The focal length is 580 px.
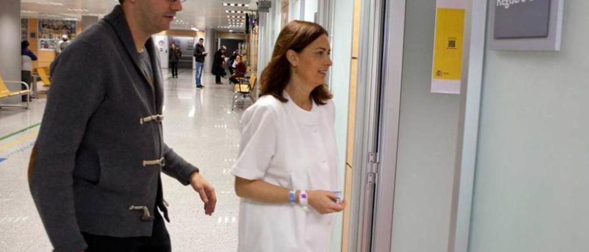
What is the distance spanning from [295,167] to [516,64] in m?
1.03

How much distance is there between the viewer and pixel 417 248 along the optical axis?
2.88 metres

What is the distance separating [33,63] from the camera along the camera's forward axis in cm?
2945

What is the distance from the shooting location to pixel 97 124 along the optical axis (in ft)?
5.19

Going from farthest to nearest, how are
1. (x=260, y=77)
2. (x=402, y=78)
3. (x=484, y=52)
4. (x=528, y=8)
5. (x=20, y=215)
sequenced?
1. (x=20, y=215)
2. (x=402, y=78)
3. (x=260, y=77)
4. (x=484, y=52)
5. (x=528, y=8)

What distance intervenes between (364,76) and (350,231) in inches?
32.8

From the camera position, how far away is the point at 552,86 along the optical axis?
3.49 feet

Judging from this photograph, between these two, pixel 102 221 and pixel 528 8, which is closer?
pixel 528 8

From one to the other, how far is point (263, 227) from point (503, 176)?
1049mm

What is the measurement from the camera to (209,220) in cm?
541

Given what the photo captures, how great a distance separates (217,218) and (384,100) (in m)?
3.12

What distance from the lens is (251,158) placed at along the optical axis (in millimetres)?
2049

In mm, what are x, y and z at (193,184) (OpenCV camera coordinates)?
(-358, 206, 2075)

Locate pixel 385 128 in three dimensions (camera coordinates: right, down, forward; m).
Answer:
(0.43, 0.01, 2.75)

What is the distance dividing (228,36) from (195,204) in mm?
47925

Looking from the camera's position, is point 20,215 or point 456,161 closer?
point 456,161

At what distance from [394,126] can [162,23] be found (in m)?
1.35

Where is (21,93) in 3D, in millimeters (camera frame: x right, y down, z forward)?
(-6446, -769, 13852)

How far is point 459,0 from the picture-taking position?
99.1 inches

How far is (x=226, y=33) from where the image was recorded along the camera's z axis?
5315cm

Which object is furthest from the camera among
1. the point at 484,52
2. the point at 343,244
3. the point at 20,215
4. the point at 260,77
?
the point at 20,215

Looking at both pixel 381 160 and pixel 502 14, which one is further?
pixel 381 160

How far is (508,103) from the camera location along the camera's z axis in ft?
3.92
